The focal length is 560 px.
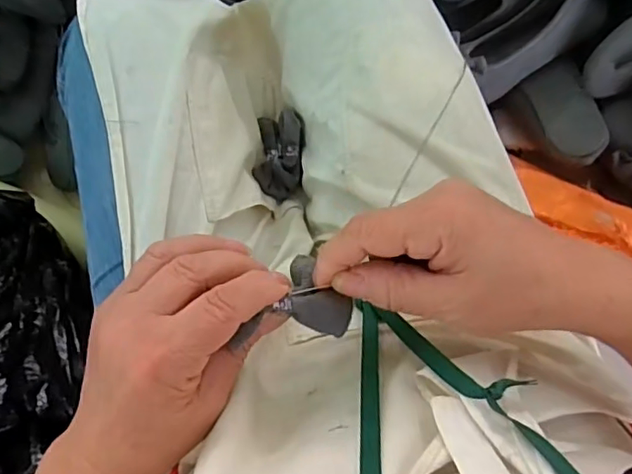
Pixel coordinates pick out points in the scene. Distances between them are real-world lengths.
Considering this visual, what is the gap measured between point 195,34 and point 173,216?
148mm

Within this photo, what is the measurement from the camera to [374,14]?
414 millimetres

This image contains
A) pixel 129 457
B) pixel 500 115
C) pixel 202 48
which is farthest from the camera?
pixel 500 115

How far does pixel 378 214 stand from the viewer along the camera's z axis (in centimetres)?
26.9

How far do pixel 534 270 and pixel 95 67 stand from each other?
1.102 feet

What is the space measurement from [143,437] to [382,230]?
14.4cm

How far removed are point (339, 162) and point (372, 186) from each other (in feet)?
0.116

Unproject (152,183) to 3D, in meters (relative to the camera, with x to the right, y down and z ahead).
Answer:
(-0.123, -0.040, 0.405)

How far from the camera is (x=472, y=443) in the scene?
23.7 cm

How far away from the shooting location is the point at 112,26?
40.8cm

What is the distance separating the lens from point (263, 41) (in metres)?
0.527

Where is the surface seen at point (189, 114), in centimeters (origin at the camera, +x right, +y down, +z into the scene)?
(-10.2, -9.8, 42.9)

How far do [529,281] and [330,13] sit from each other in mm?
264

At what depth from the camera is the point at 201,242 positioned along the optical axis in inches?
11.03

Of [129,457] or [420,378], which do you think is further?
[420,378]

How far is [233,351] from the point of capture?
0.278m

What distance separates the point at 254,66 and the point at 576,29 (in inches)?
15.89

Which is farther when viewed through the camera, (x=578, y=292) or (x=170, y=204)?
(x=170, y=204)

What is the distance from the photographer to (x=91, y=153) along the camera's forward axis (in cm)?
41.7

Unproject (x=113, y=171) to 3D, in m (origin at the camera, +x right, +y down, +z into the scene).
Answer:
(-0.153, -0.049, 0.404)

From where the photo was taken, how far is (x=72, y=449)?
0.268m

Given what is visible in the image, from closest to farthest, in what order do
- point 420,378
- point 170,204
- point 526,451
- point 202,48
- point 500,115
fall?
point 526,451, point 420,378, point 170,204, point 202,48, point 500,115

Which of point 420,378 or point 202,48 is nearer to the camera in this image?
point 420,378
